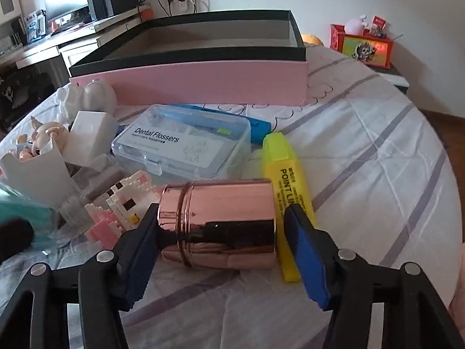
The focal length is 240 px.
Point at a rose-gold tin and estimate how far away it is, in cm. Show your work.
Pixel: (222, 223)
Edge pixels: (160, 227), (275, 223)
Size in pixels = sqrt((275 - 160)**2 + (227 - 223)**2) = 115 px
Actual size ~ 5.0 cm
Distance from the camera = focal length * actual size / size in pixels = 240 * 5.0 / 115 = 10.4 cm
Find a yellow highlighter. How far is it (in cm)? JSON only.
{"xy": [281, 165], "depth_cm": 14.9}
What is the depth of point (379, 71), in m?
0.994
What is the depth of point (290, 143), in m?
0.183
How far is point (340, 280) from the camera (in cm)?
6.5
